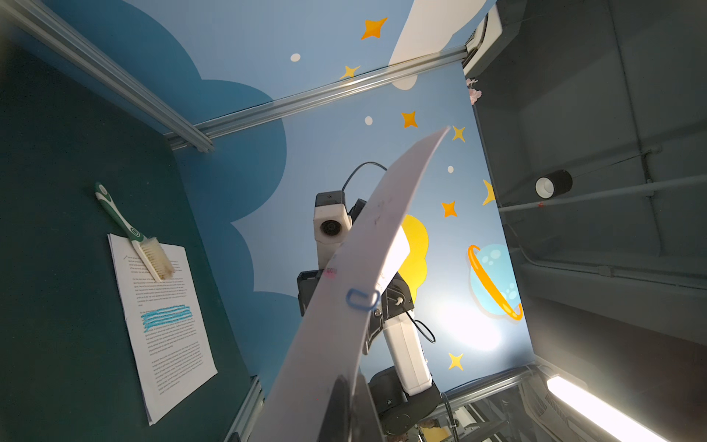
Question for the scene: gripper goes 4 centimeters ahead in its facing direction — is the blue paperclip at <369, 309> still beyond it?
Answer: No.
